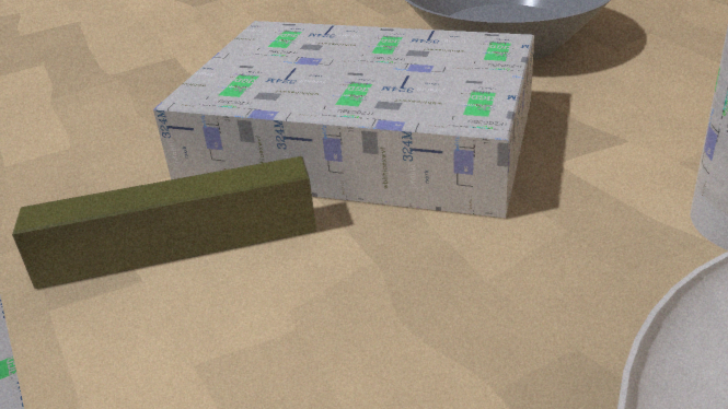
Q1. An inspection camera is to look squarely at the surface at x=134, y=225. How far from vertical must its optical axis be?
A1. 90°

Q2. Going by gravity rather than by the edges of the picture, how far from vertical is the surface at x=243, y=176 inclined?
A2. 90°

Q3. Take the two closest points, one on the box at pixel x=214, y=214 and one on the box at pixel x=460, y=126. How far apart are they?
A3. 0.3 inches

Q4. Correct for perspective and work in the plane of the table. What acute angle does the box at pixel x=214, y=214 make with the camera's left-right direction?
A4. 13°

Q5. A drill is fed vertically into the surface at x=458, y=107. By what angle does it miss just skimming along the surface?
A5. 90°

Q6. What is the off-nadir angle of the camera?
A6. 55°

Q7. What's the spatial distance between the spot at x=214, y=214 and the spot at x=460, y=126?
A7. 3.9 inches

